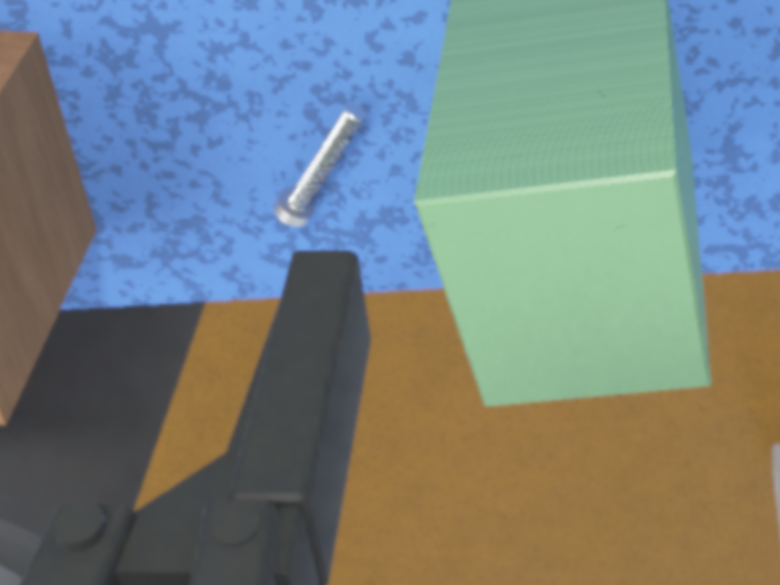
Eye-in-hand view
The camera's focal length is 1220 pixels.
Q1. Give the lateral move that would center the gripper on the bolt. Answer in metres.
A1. 0.074 m left, more or less.

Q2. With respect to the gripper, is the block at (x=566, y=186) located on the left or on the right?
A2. The block at (x=566, y=186)? left.

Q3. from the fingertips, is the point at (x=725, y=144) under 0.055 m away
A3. No.

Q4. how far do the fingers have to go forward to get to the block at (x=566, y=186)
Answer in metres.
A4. About 0.044 m, forward only.

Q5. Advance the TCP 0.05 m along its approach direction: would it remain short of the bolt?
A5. Yes.

